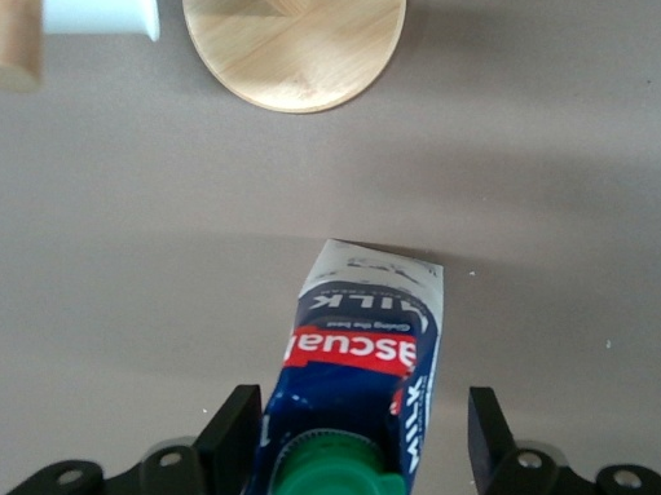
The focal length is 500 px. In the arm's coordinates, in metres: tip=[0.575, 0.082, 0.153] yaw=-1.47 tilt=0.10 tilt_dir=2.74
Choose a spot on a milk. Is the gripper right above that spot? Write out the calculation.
Milk: pixel (358, 362)
Going straight down, the gripper lands at: (363, 427)
Error right in the image ≈ 0.001 m
Error up in the image ≈ 0.028 m
Image right, in the arm's axes = (cos(yaw), sin(yaw)) = (cos(-1.47), sin(-1.47)) = (0.101, -0.995)
Image up, in the arm's axes = (-sin(yaw), cos(yaw)) = (0.995, 0.101)
Move = error right × image right + error up × image up = 0.001 × (0.101, -0.995) + 0.028 × (0.995, 0.101) = (0.028, 0.002) m
New position = tip + move = (0.575, 0.082) + (0.028, 0.002) = (0.603, 0.084) m
Length of the move = √(0.028² + 0.002²) = 0.028 m
Lined up (within 0.02 m)? 0.028 ≥ 0.02, so no
